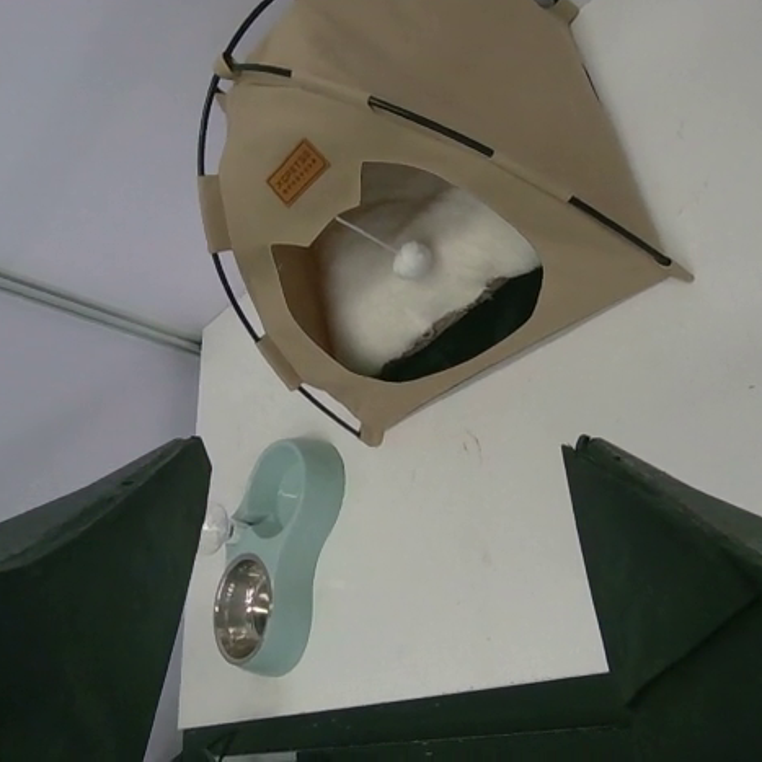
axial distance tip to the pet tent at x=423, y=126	0.379 m
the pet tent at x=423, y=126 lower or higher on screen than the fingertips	Higher
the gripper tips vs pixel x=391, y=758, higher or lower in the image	Higher
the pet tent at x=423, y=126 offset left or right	Right 0.025 m
